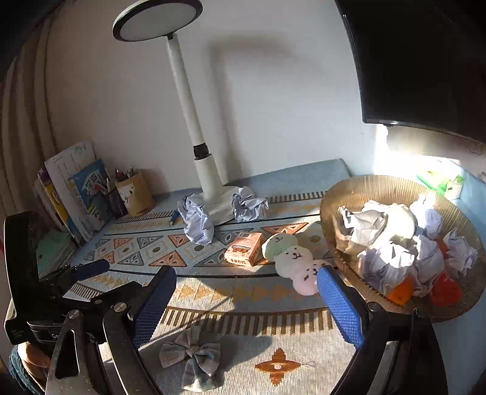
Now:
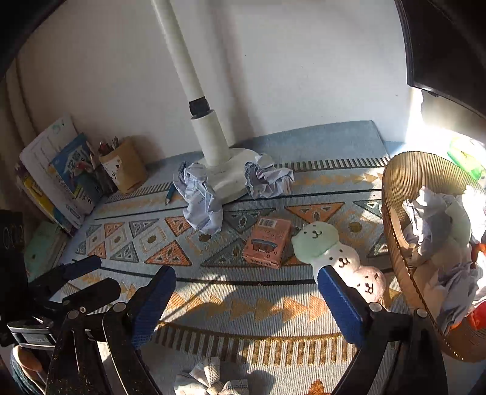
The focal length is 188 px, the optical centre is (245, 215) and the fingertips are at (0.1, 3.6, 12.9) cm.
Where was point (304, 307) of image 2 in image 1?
[269, 292]
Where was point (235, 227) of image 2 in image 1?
[222, 241]
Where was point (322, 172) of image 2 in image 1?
[294, 202]
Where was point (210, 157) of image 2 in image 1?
[208, 191]
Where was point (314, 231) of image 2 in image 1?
[277, 238]
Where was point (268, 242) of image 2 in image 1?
[244, 246]
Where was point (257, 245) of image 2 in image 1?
[236, 249]
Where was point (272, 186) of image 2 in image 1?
[252, 211]
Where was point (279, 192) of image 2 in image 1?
[256, 216]
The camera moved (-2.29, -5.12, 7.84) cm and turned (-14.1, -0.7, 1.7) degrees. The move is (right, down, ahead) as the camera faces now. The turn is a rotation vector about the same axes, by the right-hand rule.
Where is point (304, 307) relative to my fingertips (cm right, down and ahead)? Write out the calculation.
Same point in image 1: (269, 292)
Lens distortion: too large to triangulate
Estimated depth ≈ 16.3 cm
Right of the camera ≈ 5.8 cm
Down from the camera ≈ 9.0 cm
From the fingertips = (right, down, depth) − fingertips = (5.8, 9.0, 16.3) − (0.1, 3.6, 12.9) = (5.7, 5.4, 3.4) cm
Is that point where the fingertips would close? no
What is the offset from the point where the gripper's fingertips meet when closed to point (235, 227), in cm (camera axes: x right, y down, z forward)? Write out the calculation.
Same point in image 1: (222, 241)
Lens distortion: small
Corrected for the turn = (222, 241) rotated by (14.1, 0.7, -1.7) degrees = (225, 195)
Parallax in y = 195 − 227 = -32 px
Pixels from centre = 195 − 215 = -20 px
Depth = (focal length × move down − pixels from centre × move ahead) / parallax = (188 × (-5.12) − (-20) × 7.84) / (-32) = (-962.56 − (-156.8)) / (-32) = -805.76 / (-32) = 25.2 cm
Right of the camera = (x − centre x) × depth / focal length = (235 − 245) × 25.2 / 188 = -1.3 cm
Down from the camera = (y − centre y) × depth / focal length = (227 − 215) × 25.2 / 188 = 1.6 cm
From the fingertips = (right, down, depth) − fingertips = (-1.3, 1.6, 25.2) − (0.1, 3.6, 12.9) = (-1.4, -2.0, 12.3) cm
Is that point where the fingertips would close? no
